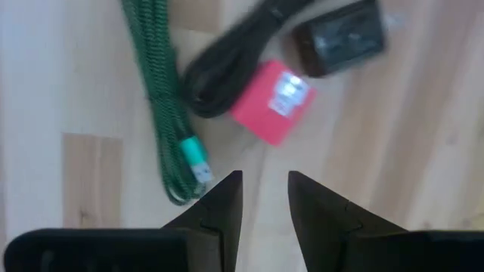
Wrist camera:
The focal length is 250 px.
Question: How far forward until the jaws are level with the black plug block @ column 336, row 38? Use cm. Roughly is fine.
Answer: Roughly 4 cm ahead of the tips.

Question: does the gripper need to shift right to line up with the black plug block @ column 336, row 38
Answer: Yep.

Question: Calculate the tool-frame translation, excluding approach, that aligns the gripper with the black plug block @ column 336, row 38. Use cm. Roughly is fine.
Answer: Move the gripper 4 cm right and 6 cm up.

